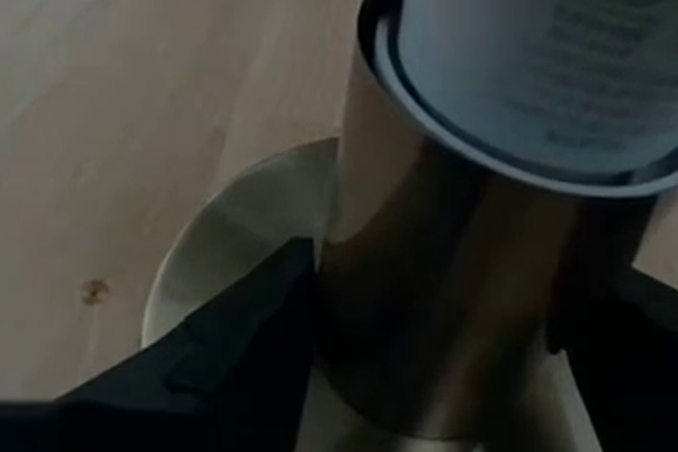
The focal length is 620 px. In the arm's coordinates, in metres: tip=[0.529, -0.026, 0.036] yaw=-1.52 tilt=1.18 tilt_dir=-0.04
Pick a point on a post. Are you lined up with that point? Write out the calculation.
Post: at (431, 292)
Spot straight below the gripper: (396, 359)
Offset right in the picture ≈ -0.009 m (measured parallel to the ground, though from here the point appears right of the landing spot)
Offset up in the picture ≈ -0.023 m (measured parallel to the ground, though from here the point appears above the landing spot)
Picture right, in the arm's axes = (cos(yaw), sin(yaw)) = (cos(-1.52), sin(-1.52)) = (0.051, -0.999)
Picture up, in the arm's axes = (-sin(yaw), cos(yaw)) = (0.999, 0.051)
Move = offset right × picture right + offset up × picture up = -0.009 × (0.051, -0.999) + (-0.023) × (0.999, 0.051) = (-0.023, 0.008) m
Target = tip + move = (0.529, -0.026) + (-0.023, 0.008) = (0.506, -0.018) m
Distance to move = √((-0.023)² + 0.008²) = 0.024 m
Lined up (within 0.02 m)? 0.024 ≥ 0.02, so no
